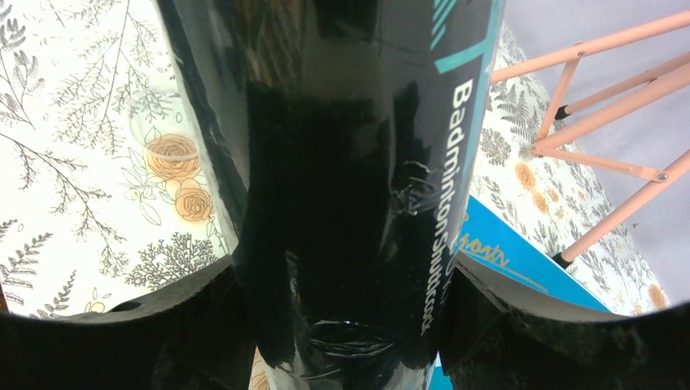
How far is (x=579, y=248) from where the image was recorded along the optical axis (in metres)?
0.399

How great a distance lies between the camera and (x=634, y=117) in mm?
526

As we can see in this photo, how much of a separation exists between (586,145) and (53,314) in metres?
0.705

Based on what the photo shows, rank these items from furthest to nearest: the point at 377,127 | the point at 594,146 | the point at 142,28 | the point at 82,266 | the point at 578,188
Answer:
the point at 594,146
the point at 578,188
the point at 142,28
the point at 82,266
the point at 377,127

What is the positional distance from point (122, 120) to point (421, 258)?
0.898 feet

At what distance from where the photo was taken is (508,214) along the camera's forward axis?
0.432 meters

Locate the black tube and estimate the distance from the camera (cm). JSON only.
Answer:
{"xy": [350, 162], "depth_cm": 5.9}

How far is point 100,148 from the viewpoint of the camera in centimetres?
25.0

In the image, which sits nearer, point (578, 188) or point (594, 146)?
point (578, 188)

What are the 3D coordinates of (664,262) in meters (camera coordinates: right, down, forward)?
(0.496, 0.099, 0.546)

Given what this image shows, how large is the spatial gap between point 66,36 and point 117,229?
158mm

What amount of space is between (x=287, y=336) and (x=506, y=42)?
64.1 cm

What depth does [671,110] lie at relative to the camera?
49.1cm

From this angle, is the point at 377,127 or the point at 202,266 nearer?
the point at 377,127

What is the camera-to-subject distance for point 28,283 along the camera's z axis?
20.7 centimetres

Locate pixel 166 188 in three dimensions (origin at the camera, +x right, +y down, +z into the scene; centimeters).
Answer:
(-13.6, -0.8, 26.1)

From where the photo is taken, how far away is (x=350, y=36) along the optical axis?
0.158ft

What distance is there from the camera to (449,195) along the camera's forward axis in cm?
7.1
